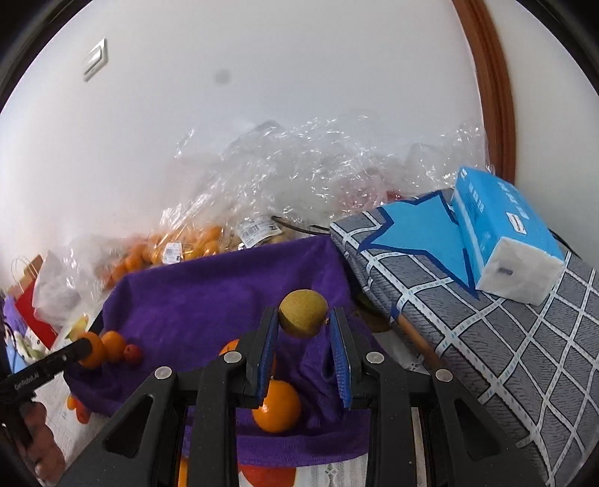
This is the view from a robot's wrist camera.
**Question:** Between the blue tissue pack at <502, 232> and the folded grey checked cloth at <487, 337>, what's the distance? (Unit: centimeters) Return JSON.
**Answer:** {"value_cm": 7.4}

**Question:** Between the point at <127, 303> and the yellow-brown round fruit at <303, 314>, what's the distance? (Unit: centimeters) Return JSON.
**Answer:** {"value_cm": 30.6}

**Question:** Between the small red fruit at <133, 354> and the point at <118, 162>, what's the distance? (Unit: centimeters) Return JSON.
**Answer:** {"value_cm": 41.5}

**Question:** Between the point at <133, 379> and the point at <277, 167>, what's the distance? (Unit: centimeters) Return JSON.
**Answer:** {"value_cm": 34.8}

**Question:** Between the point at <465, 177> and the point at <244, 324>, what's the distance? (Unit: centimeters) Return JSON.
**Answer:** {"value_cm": 28.5}

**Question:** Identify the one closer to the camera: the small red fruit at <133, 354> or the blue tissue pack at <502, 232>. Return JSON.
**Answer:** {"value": "blue tissue pack"}

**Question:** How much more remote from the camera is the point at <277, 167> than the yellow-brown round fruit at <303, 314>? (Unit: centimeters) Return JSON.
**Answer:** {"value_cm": 23.0}

